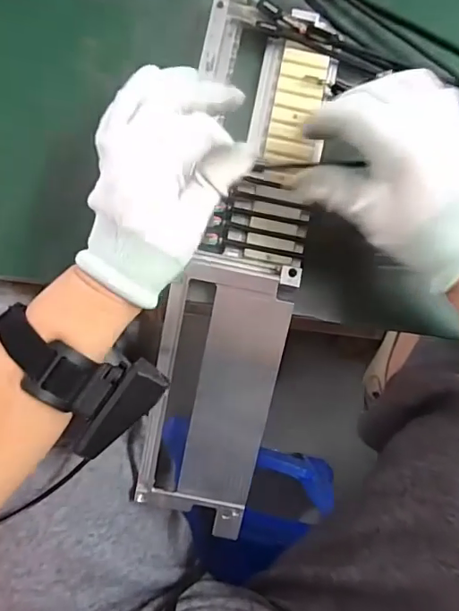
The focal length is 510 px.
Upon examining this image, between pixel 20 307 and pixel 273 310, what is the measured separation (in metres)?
0.167

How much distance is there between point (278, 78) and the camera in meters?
0.379

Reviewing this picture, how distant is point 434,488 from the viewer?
1.235 ft

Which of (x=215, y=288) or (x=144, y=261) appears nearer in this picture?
(x=144, y=261)

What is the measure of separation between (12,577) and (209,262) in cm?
27.3

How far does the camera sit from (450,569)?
36.5cm

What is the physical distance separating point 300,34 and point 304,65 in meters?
0.022

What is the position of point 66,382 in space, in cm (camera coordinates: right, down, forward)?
(-9.6, 4.5, 29.7)

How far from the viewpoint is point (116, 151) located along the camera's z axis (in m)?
0.305

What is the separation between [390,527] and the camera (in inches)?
15.64

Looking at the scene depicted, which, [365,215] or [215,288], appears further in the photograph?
[215,288]

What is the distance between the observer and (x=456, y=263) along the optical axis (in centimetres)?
27.9

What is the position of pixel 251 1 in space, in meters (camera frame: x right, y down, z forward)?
(0.016, -0.222, 0.378)

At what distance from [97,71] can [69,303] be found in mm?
193

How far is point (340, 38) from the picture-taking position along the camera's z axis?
38.4 cm

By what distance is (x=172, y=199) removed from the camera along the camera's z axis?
0.989ft

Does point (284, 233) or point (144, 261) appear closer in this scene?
point (144, 261)

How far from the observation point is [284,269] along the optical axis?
0.352 m

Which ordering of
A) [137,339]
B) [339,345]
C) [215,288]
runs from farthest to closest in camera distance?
[339,345], [137,339], [215,288]

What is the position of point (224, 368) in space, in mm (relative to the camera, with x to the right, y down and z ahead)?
(-4, 46, 370)

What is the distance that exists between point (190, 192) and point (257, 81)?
0.136m

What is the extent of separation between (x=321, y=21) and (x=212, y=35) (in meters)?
0.082

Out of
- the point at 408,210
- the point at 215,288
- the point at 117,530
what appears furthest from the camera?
the point at 117,530
